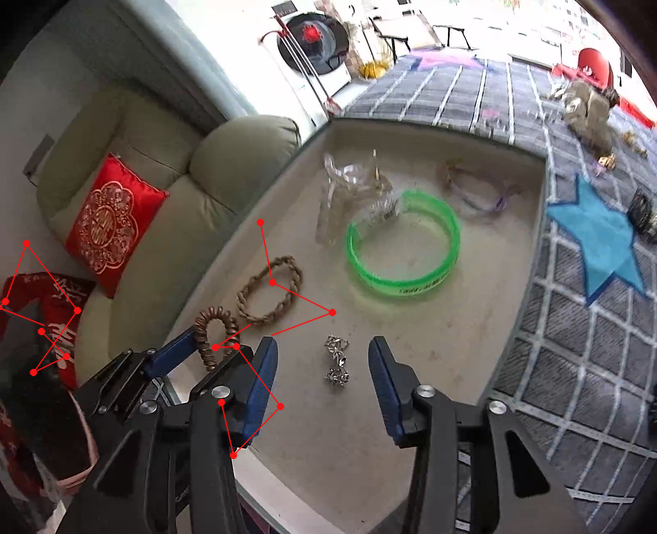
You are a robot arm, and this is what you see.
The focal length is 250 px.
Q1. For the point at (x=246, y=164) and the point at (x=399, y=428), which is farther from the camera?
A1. Of the point at (x=246, y=164) and the point at (x=399, y=428), the one farther from the camera is the point at (x=246, y=164).

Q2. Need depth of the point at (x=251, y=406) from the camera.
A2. The distance between the camera and the point at (x=251, y=406) comes out to 74 mm.

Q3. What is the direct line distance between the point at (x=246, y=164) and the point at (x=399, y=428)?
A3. The point at (x=246, y=164) and the point at (x=399, y=428) are 516 mm apart.

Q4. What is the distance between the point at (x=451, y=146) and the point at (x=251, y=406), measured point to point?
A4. The Euclidean distance from the point at (x=451, y=146) to the point at (x=251, y=406) measures 216 mm.

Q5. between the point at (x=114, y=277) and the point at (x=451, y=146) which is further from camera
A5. Measured from the camera, the farther of the point at (x=114, y=277) and the point at (x=451, y=146) is the point at (x=114, y=277).

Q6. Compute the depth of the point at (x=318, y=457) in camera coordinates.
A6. The camera sees the point at (x=318, y=457) at a depth of 129 mm.

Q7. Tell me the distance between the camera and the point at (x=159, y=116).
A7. In camera coordinates, the point at (x=159, y=116) has a depth of 680 mm.

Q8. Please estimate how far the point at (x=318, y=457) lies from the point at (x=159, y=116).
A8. Going straight from the point at (x=318, y=457) to the point at (x=159, y=116) covers 1131 mm.

